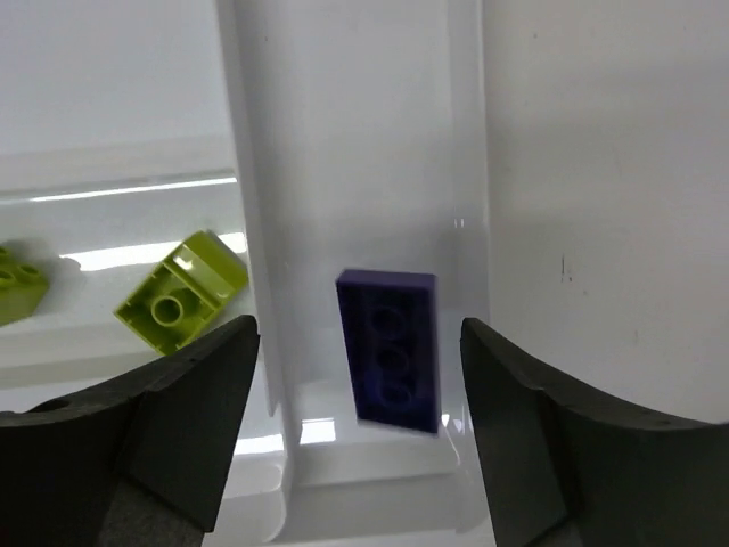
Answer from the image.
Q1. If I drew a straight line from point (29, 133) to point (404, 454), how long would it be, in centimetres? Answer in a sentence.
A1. From point (29, 133) to point (404, 454) it is 23.2 centimeters.

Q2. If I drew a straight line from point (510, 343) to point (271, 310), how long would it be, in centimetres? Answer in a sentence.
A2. From point (510, 343) to point (271, 310) it is 12.9 centimeters.

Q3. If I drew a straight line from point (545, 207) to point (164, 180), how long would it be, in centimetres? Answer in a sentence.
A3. From point (545, 207) to point (164, 180) it is 18.0 centimeters.

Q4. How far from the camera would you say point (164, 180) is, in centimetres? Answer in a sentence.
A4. The depth of point (164, 180) is 20.2 centimeters.

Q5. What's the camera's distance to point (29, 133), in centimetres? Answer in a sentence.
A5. The camera is separated from point (29, 133) by 19.6 centimeters.

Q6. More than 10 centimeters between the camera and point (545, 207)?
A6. Yes.

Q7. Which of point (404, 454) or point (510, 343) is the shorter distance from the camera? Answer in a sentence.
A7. Between point (404, 454) and point (510, 343), the one that comes first in depth is point (510, 343).

